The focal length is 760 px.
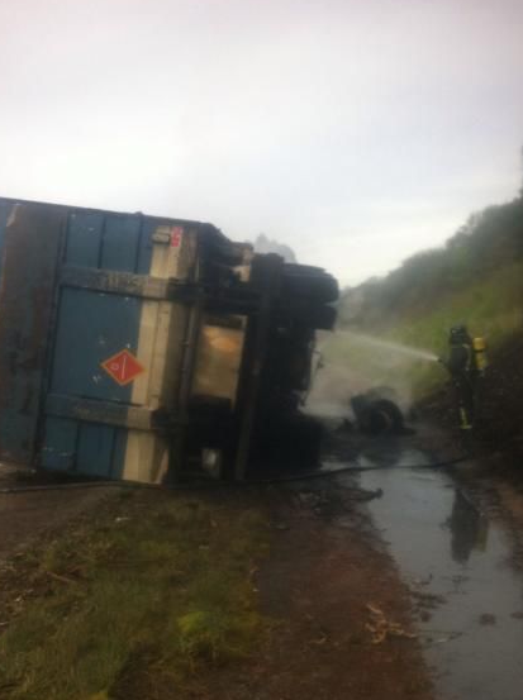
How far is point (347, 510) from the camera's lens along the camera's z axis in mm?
7768

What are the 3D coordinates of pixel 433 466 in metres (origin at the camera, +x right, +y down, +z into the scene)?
(2.27, 1.54, 9.96)

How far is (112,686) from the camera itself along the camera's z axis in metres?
3.73

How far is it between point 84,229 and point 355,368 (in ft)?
59.0

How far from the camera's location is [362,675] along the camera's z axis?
13.3 feet

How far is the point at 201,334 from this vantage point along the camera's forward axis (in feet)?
25.6

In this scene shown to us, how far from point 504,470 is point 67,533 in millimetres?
5607

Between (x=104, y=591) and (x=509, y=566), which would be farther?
(x=509, y=566)

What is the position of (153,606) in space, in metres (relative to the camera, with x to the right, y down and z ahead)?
(-0.68, 1.63, 4.73)

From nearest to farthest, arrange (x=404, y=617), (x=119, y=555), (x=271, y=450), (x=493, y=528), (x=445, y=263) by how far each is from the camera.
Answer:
(x=404, y=617), (x=119, y=555), (x=493, y=528), (x=271, y=450), (x=445, y=263)

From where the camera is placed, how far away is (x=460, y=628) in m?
4.72

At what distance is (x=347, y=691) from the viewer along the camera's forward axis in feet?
12.8

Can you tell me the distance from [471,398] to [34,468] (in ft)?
23.1

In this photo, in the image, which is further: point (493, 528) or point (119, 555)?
point (493, 528)

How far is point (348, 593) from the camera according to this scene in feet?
17.4

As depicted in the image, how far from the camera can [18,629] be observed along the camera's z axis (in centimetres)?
429

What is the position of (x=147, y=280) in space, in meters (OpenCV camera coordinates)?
(-1.13, -0.69, 7.56)

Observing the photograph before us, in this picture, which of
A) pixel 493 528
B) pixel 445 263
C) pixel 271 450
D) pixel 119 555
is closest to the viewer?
pixel 119 555

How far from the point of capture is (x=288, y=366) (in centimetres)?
982

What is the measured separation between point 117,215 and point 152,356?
1.45 m

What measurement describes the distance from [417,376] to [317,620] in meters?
14.6

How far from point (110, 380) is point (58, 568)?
2597mm

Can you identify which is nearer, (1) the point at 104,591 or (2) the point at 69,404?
(1) the point at 104,591
